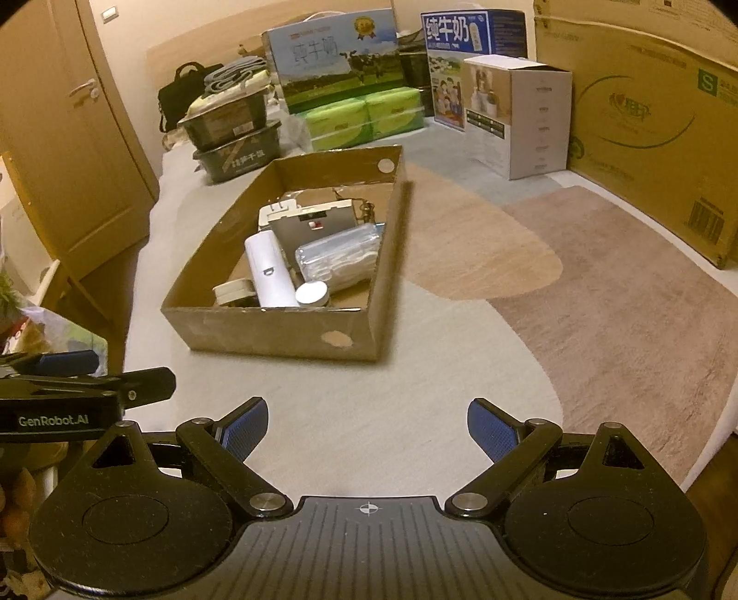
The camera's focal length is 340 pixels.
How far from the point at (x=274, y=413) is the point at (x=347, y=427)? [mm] approx 66 millimeters
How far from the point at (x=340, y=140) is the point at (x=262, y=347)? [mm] approx 514 millimeters
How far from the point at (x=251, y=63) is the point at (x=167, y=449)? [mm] approx 1459 millimeters
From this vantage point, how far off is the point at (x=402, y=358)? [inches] I'd say 11.8 inches.
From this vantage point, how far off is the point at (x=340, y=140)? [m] Roughly 0.640 meters from the viewpoint.
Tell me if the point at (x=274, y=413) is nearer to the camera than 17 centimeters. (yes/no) no
